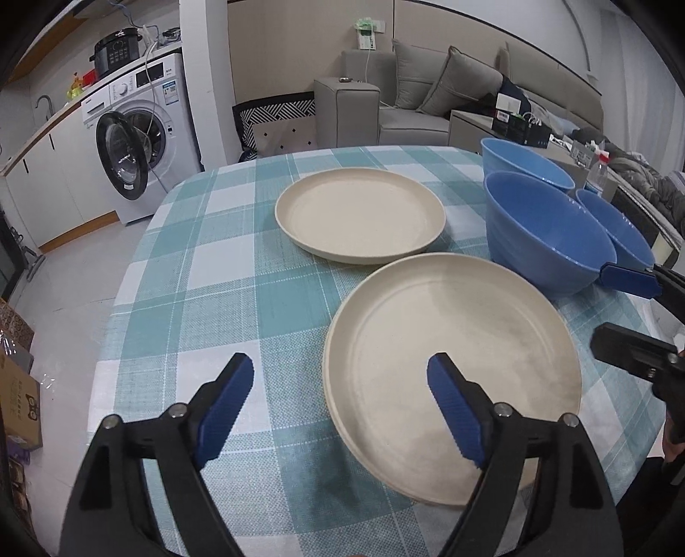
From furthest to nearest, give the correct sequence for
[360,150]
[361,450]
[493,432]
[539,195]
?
[360,150] → [539,195] → [361,450] → [493,432]

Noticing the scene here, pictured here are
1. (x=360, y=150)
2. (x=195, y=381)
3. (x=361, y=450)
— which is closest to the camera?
(x=361, y=450)

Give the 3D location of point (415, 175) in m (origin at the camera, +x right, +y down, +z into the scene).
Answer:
(0.127, -0.185, 0.407)

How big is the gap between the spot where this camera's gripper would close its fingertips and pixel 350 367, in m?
0.05

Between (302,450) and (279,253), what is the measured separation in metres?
0.20

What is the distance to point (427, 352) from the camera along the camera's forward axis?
18.9 centimetres

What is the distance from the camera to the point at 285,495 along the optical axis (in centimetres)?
12.4

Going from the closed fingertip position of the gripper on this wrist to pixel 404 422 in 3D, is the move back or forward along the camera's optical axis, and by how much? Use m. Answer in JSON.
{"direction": "forward", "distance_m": 0.024}

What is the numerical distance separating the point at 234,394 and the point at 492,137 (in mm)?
871

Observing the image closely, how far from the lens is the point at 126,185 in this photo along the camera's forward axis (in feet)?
2.96

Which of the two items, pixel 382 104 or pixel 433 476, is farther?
pixel 382 104

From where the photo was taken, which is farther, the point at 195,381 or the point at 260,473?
the point at 195,381

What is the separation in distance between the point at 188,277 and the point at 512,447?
298 mm

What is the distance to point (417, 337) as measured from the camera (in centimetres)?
19.7

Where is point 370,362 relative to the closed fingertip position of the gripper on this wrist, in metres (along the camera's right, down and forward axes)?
(0.022, 0.021, 0.052)

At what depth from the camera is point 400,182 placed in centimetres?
34.1

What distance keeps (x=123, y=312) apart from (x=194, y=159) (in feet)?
3.85

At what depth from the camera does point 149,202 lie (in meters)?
1.12

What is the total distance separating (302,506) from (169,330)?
18.7cm

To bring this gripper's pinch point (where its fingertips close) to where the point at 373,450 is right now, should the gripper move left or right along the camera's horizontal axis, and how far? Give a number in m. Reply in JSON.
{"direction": "right", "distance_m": 0.020}

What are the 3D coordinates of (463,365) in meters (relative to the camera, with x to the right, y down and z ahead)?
(0.095, 0.062, 0.181)

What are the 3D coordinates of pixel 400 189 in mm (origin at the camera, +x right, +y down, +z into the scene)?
(83, -132, 341)

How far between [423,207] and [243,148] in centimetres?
165.8

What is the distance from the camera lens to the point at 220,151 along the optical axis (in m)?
1.10

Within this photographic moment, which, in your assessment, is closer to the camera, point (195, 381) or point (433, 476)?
point (433, 476)

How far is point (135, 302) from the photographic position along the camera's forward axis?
227mm

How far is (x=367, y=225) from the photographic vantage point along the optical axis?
0.31 m
